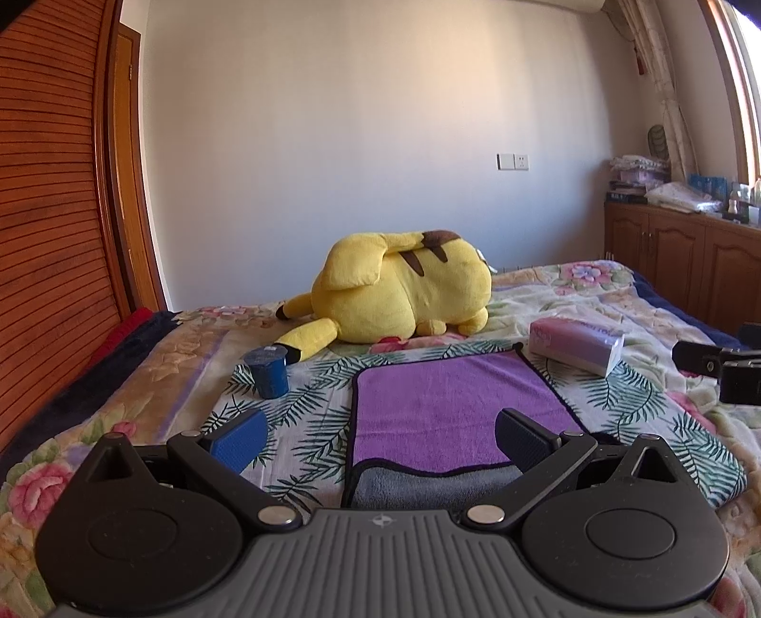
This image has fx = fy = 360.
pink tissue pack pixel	x=576, y=347
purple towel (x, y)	x=443, y=404
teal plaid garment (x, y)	not visible
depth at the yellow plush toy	68 cm
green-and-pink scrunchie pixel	not in view
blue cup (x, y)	x=269, y=371
